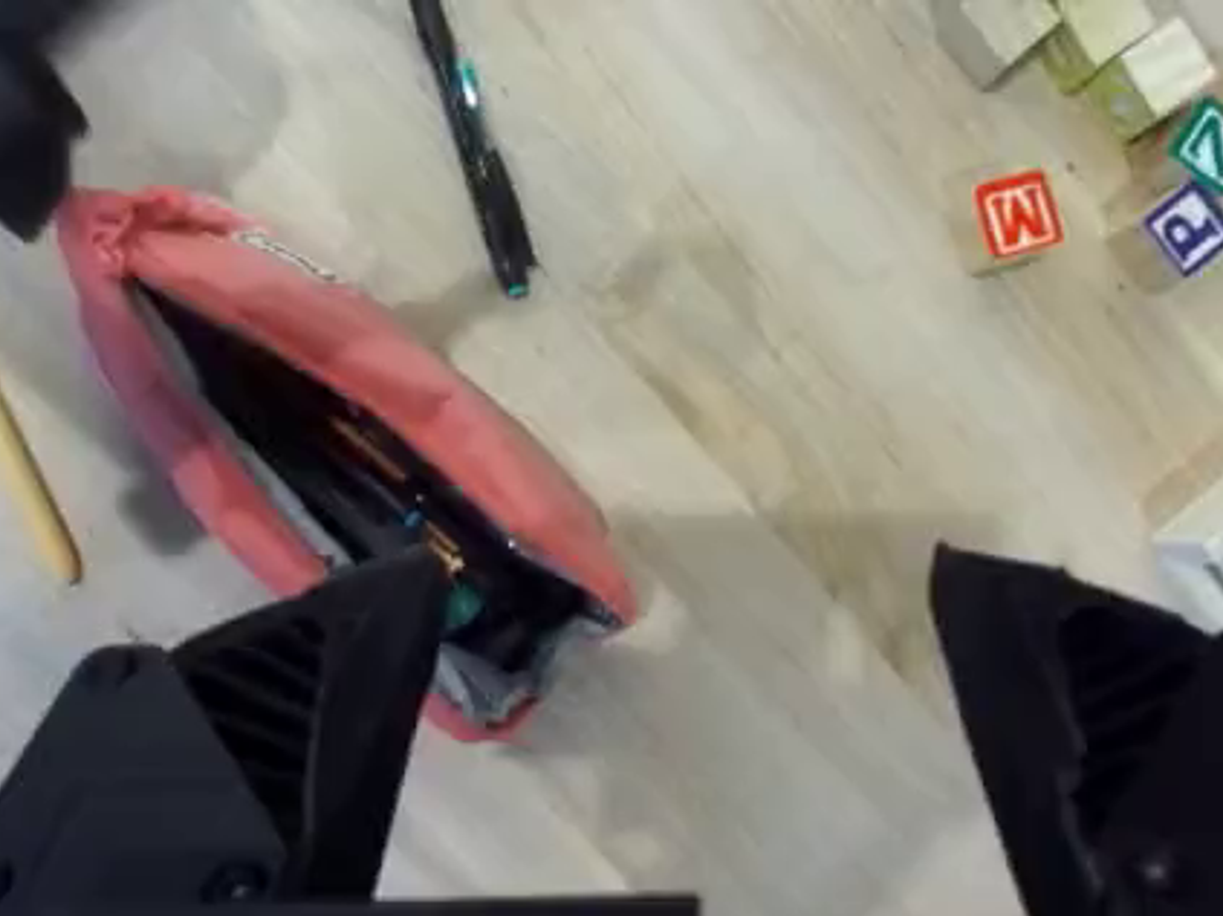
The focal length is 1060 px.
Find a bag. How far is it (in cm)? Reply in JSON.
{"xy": [339, 458], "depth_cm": 37.1}
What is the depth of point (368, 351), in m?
0.32
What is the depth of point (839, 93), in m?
0.43
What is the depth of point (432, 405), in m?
0.33
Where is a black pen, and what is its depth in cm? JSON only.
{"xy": [487, 177], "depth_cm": 40.6}
